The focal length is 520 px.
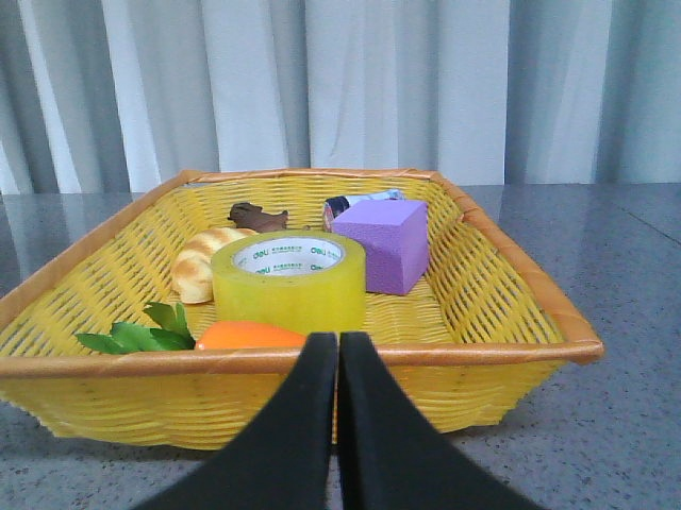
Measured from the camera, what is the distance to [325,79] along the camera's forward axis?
68.9cm

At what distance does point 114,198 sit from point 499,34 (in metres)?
0.55

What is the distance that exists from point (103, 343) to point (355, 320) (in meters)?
0.16

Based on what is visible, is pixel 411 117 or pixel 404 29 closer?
pixel 404 29

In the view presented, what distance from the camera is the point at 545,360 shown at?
21.6 centimetres

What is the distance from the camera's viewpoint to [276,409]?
0.264 ft

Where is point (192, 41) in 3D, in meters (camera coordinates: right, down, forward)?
(-0.191, -0.265, 0.695)

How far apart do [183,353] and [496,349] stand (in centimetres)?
12.7

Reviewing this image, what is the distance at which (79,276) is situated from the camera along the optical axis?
1.060ft

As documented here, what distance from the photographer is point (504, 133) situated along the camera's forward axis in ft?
2.37

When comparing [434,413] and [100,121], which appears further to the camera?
[100,121]

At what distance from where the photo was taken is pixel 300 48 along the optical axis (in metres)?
0.70

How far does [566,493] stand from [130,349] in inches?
9.07

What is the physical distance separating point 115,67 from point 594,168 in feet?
2.21

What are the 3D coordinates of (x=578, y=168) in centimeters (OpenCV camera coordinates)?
(33.7, -10.4, 73.7)

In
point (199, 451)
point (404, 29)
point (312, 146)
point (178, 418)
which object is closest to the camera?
point (178, 418)

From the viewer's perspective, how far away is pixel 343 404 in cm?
9.4

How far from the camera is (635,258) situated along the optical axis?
493 millimetres

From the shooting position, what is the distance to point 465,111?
27.96 inches

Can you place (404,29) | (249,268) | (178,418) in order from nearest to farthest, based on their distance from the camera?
1. (178,418)
2. (249,268)
3. (404,29)

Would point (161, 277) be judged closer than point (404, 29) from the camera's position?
Yes

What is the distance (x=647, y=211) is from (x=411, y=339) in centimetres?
43.0

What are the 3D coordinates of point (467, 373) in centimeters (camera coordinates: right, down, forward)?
(5.6, 5.6, 22.5)
